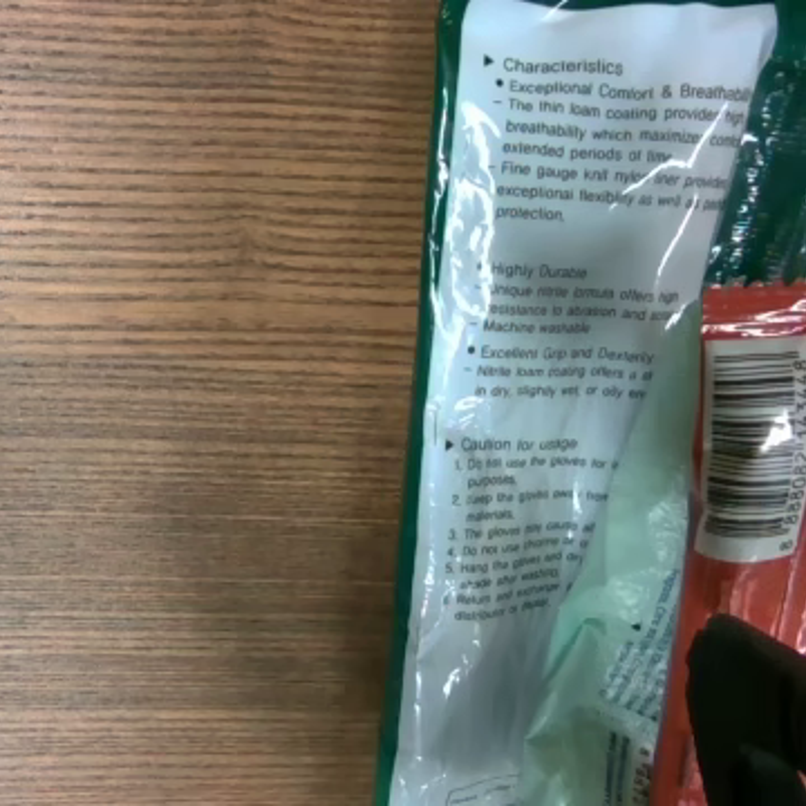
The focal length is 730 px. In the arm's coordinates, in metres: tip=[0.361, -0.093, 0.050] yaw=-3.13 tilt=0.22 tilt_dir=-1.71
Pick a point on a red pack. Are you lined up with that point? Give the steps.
Red pack: at (793, 390)
Going straight down, the gripper lands at: (298, 497)
Gap right in the picture ≈ 0.067 m
Gap up in the picture ≈ 0.034 m
Picture right, in the arm's axes = (cos(yaw), sin(yaw)) = (cos(-3.13), sin(-3.13)) = (-1.000, -0.012)
Picture up, in the arm's axes = (-sin(yaw), cos(yaw)) = (0.012, -1.000)
Move = gap right × picture right + gap up × picture up = 0.067 × (-1.000, -0.012) + 0.034 × (0.012, -1.000) = (-0.067, -0.035) m
Goal = tip + move = (0.361, -0.093) + (-0.067, -0.035) = (0.294, -0.128) m
Distance to move = √((-0.067)² + (-0.035)²) = 0.076 m
Lined up (within 0.02 m)? 0.076 ≥ 0.02, so no
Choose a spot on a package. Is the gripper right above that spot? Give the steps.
Package: at (589, 124)
Going straight down, the gripper lands at: (298, 497)
Gap right in the picture ≈ 0.050 m
Gap up in the picture ≈ 0.073 m
Picture right, in the arm's axes = (cos(yaw), sin(yaw)) = (cos(-3.13), sin(-3.13)) = (-1.000, -0.012)
Picture up, in the arm's axes = (-sin(yaw), cos(yaw)) = (0.012, -1.000)
Move = gap right × picture right + gap up × picture up = 0.050 × (-1.000, -0.012) + 0.073 × (0.012, -1.000) = (-0.049, -0.074) m
Goal = tip + move = (0.361, -0.093) + (-0.049, -0.074) = (0.312, -0.167) m
Distance to move = √((-0.049)² + (-0.074)²) = 0.089 m
Lined up (within 0.02 m)? 0.089 ≥ 0.02, so no
